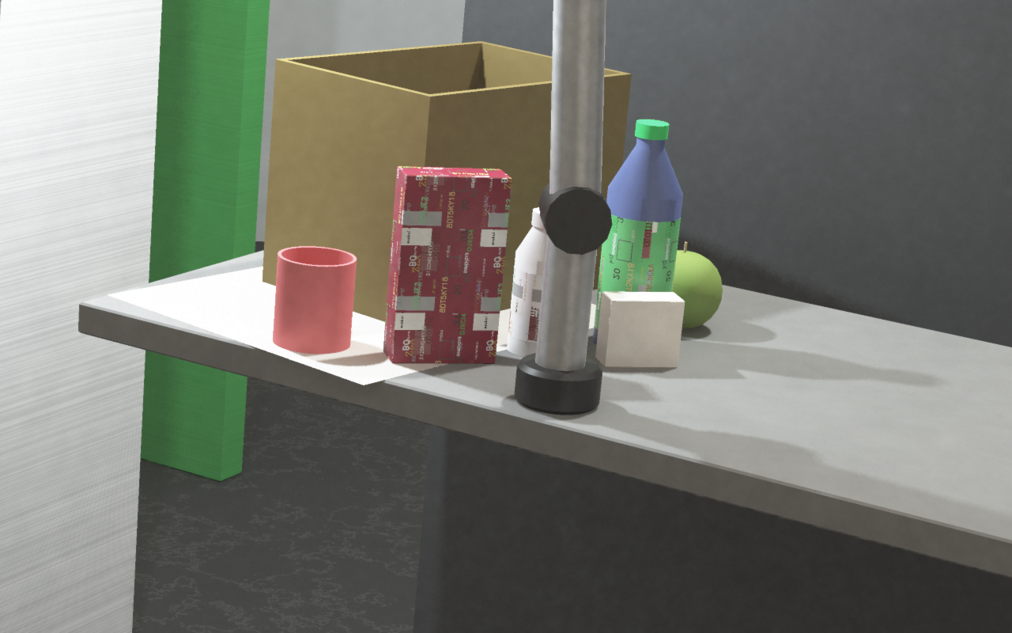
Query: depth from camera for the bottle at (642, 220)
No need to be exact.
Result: 2.1 m
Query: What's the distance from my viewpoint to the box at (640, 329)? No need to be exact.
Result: 2.0 m
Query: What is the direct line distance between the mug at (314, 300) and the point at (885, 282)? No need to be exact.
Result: 0.7 m
